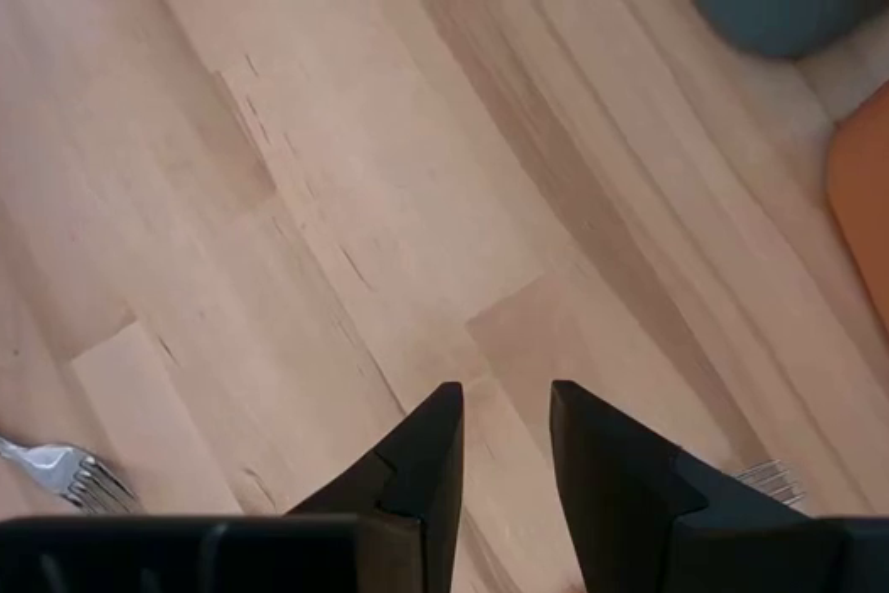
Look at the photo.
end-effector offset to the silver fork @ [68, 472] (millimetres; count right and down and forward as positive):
-201, 112, 123
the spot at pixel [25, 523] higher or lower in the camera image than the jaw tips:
lower
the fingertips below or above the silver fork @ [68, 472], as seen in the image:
above
